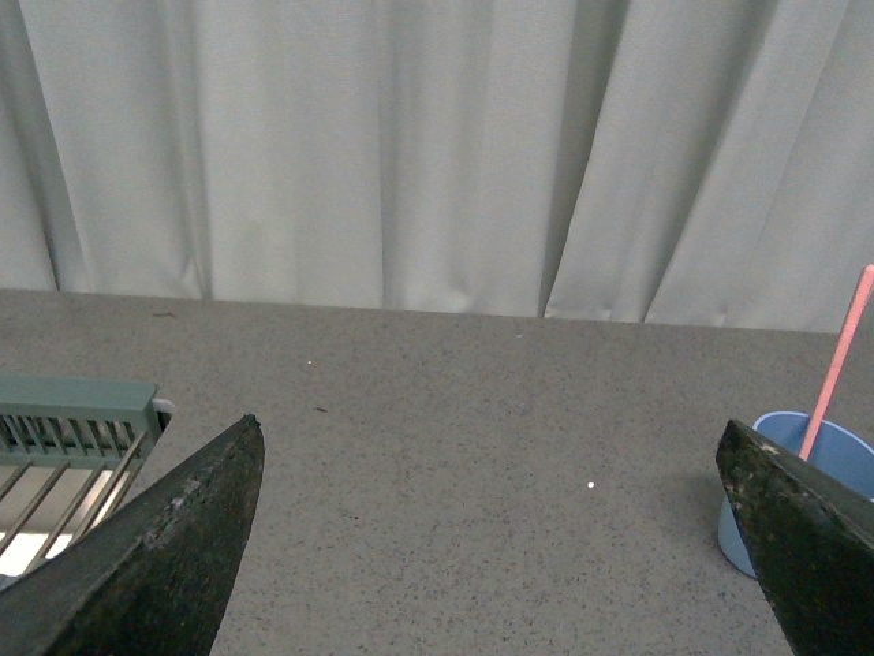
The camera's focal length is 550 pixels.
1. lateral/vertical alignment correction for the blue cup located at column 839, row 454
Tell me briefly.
Roughly 266 millimeters right and 188 millimeters down.
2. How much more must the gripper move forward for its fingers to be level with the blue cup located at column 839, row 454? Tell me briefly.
I'd say 201 millimeters.
